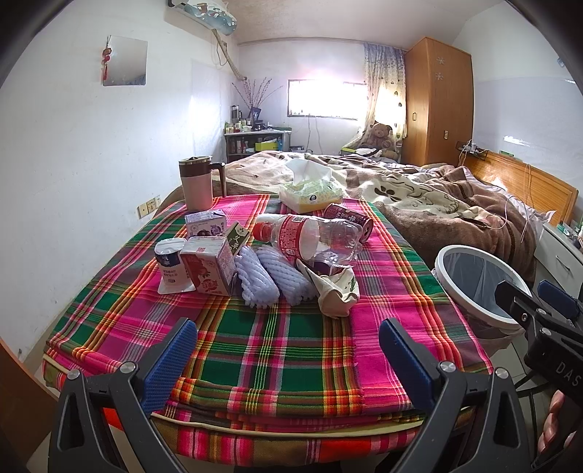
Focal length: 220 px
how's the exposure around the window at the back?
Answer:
Very bright, blown out
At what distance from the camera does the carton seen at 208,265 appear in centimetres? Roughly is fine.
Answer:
The carton seen at 208,265 sits about 24 cm away.
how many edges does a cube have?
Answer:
A cube has 12 edges.
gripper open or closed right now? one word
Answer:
Open
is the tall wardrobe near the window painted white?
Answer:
No, the wardrobe is a brown wood color.
